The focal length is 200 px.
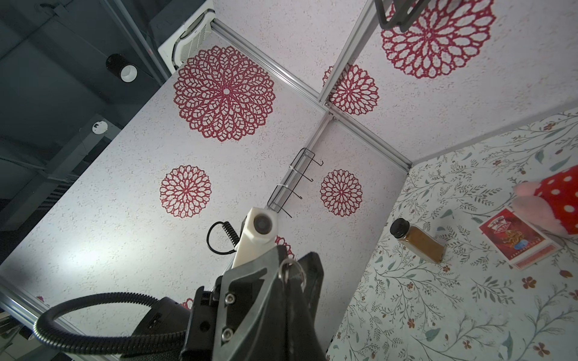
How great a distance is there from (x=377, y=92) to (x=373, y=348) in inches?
25.68

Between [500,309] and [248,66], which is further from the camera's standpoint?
[248,66]

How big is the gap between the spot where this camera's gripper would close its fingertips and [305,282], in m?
0.023

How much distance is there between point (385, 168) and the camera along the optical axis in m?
0.827

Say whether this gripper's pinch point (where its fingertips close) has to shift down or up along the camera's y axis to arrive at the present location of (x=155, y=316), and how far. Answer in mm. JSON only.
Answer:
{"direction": "down", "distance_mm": 78}

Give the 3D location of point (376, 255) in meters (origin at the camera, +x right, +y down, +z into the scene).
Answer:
(0.281, 0.237, 0.638)

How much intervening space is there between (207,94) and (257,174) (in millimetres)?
345

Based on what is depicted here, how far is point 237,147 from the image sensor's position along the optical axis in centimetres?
74.3

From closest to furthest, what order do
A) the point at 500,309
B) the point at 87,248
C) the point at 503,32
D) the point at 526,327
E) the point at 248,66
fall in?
the point at 526,327, the point at 500,309, the point at 503,32, the point at 87,248, the point at 248,66

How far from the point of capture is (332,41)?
23.58 inches

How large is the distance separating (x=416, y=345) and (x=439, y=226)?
0.247 metres

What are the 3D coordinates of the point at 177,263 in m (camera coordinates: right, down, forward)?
(-0.350, 0.263, 0.641)

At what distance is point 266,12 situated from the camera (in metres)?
0.653

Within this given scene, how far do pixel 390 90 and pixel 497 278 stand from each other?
494 mm

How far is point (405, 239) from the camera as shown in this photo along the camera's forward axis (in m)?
0.438

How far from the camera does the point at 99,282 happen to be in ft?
1.962

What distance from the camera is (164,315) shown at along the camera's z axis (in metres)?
0.201

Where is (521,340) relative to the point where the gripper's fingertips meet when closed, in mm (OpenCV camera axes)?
(309, 153, 171)

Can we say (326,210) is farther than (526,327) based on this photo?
Yes

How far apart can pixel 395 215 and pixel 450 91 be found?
1.201 ft

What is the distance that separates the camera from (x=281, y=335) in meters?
0.063

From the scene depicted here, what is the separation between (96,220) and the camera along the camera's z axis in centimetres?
62.7

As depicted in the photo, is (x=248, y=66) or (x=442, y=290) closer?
(x=442, y=290)

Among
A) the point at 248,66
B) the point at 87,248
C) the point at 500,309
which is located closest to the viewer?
the point at 500,309

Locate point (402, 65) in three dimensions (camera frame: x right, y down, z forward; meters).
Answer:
(0.306, -0.276, 0.537)

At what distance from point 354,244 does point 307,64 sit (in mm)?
635

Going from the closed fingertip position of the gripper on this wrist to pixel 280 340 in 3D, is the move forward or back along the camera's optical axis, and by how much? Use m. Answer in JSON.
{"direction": "back", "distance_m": 0.033}
